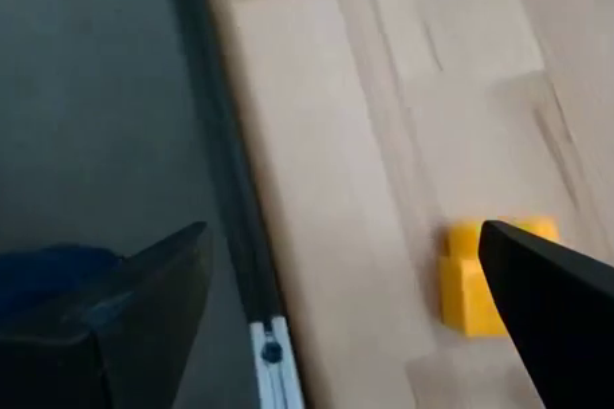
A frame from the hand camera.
What is the lateral distance, with direction, from the gripper tips to the yellow two-stud block?
Answer: 7.0 cm right
by how far is the yellow two-stud block above or below the gripper axis in the wrist cam image
Answer: 9.1 cm down
At what distance from the camera does the yellow two-stud block appear?
Answer: ~22.6 cm
